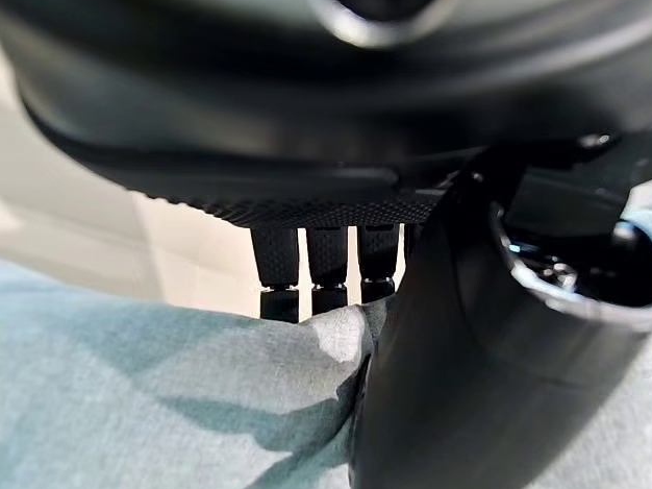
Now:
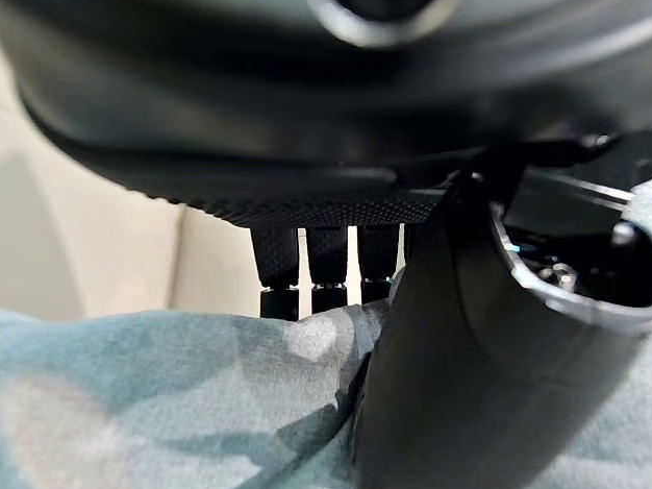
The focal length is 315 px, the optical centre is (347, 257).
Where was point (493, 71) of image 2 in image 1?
on the gripper
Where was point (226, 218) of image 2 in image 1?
on the gripper
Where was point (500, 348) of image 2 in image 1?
on the gripper
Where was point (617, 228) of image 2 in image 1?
on the gripper
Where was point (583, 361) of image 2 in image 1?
on the gripper
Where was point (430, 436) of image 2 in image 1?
on the gripper
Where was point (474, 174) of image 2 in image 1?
on the gripper
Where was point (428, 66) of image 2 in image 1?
on the gripper
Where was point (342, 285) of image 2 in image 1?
on the gripper
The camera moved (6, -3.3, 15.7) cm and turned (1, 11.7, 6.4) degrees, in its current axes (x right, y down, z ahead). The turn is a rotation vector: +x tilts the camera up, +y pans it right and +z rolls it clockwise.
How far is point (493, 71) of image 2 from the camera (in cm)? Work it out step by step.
Match in image 1: it moves with the camera, so can't triangulate
Depth ~ 5.0 cm
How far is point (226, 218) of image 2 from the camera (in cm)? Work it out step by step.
Match in image 1: it moves with the camera, so can't triangulate
Depth ~ 9.1 cm
